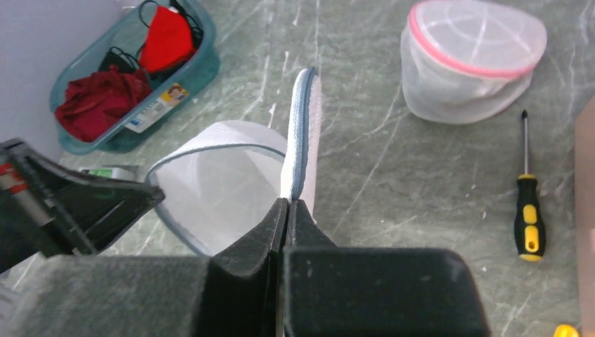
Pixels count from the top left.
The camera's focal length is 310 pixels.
What distance separates the round lid seen at (303, 133) from the camera?
14.6 centimetres
farther from camera: the point at (126, 254) than the yellow-handled screwdriver seen at (527, 210)? Write 1 for yes and 0 for no.
1
Which has more distance from the camera: the point at (436, 104) or the point at (21, 130)?
The point at (21, 130)
Determine the additional camera distance of the point at (155, 227) over the point at (479, 185).
13.7 centimetres
Okay, the point at (426, 132) versus the point at (310, 105): which one's closer to the camera?
The point at (310, 105)
If you measured straight from the yellow-handled screwdriver seen at (527, 210) to the point at (479, 185) with a ruler, what would you get?
6.3 centimetres
